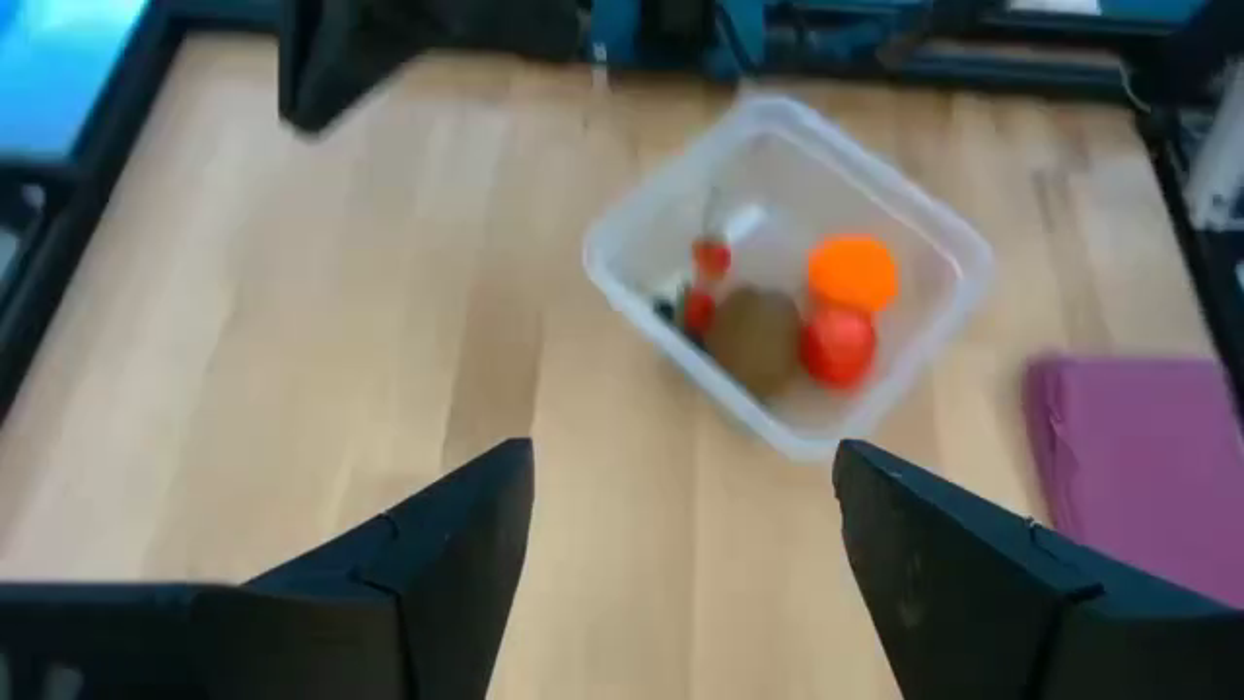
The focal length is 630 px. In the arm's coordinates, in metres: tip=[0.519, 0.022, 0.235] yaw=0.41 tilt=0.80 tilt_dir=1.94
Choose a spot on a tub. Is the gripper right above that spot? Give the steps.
Tub: at (632, 232)
Going straight down, the gripper lands at: (630, 596)
Gap right in the picture ≈ -0.003 m
Gap up in the picture ≈ 0.179 m
Picture right, in the arm's axes = (cos(yaw), sin(yaw)) = (cos(0.41), sin(0.41)) = (0.917, 0.399)
Picture up, in the arm's axes = (-sin(yaw), cos(yaw)) = (-0.399, 0.917)
Move = gap right * picture right + gap up * picture up = -0.003 * (0.917, 0.399) + 0.179 * (-0.399, 0.917) = (-0.074, 0.163) m
Target = tip + move = (0.519, 0.022) + (-0.074, 0.163) = (0.445, 0.185) m
Distance to move = sqrt((-0.074)^2 + 0.163^2) = 0.179 m
Lined up (within 0.02 m)? 0.179 >= 0.02, so no
